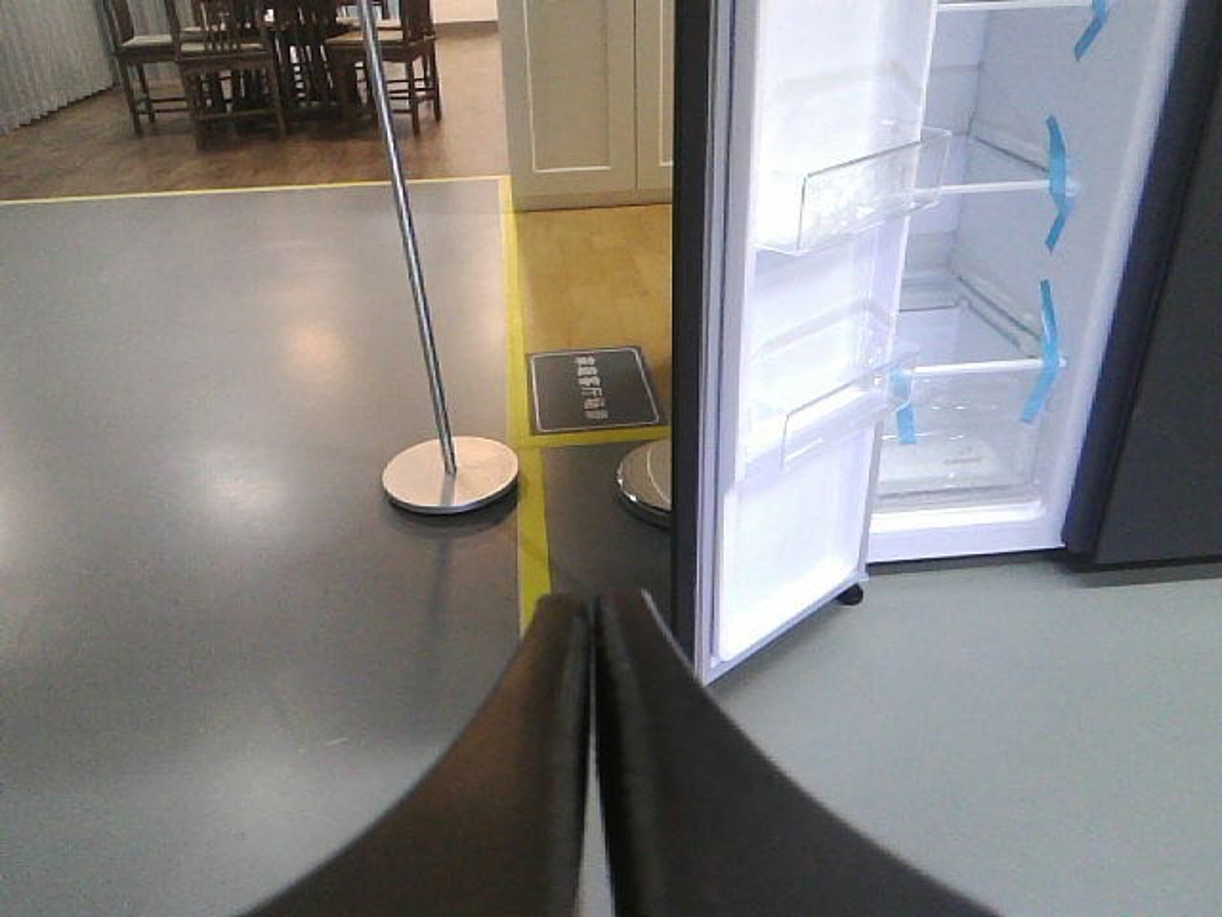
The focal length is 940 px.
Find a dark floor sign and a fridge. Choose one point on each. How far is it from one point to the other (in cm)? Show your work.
Dark floor sign: pixel (583, 390), depth ≈ 223.6 cm
Fridge: pixel (913, 180), depth ≈ 109.8 cm
Difference in the image plane ≈ 44.0 cm
Depth difference = 223.6 - 109.8 = 113.8 cm
Distance = sqrt(difference in the image plane^2 + depth difference^2) = sqrt(44.0^2 + 113.8^2) = 122.0 cm
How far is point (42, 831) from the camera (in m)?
1.201
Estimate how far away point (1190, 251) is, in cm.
125.9
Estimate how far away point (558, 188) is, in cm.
372.8
